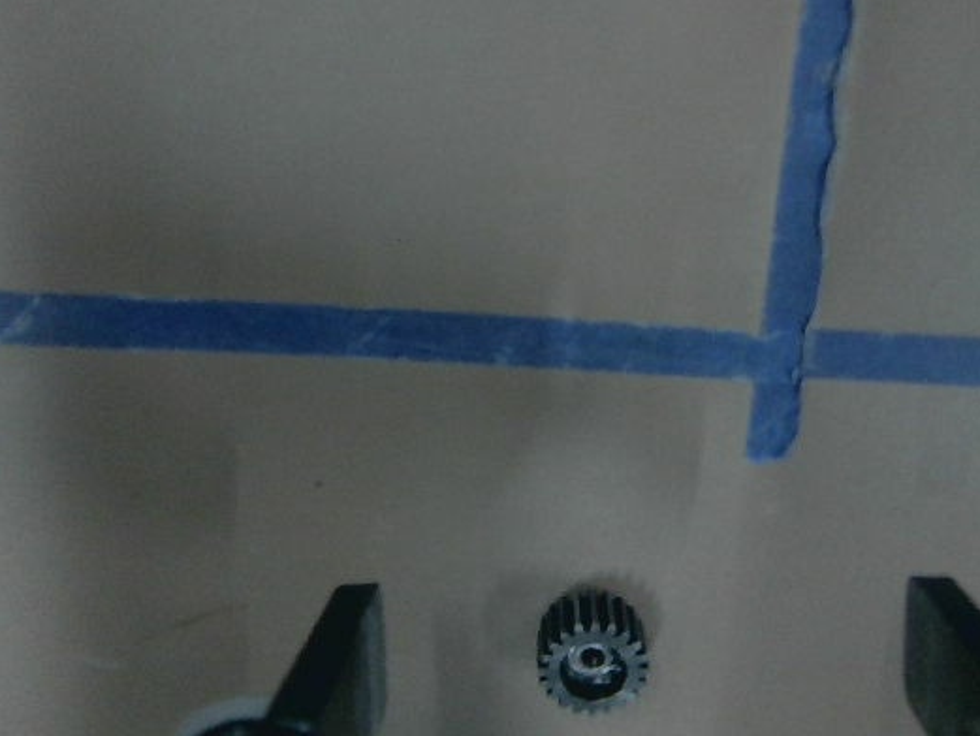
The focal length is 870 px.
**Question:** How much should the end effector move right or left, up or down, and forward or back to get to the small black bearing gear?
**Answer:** Left: 0.8 centimetres, down: 2.0 centimetres, forward: 1.3 centimetres

